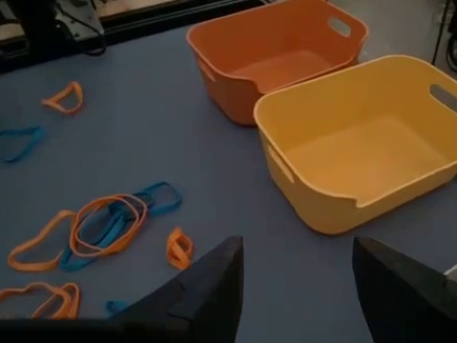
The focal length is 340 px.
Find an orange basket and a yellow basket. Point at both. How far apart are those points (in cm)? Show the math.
Orange basket: pixel (277, 53), depth: about 51.4 cm
Yellow basket: pixel (377, 137), depth: about 40.2 cm
Gap across the image: about 18.5 cm
Depth gap = 51.4 - 40.2 = 11.2 cm
Distance = sqrt(gap across the image^2 + depth gap^2) = sqrt(18.5^2 + 11.2^2) = 21.6 cm
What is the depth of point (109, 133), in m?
0.420
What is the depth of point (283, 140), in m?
0.372
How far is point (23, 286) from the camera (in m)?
0.293
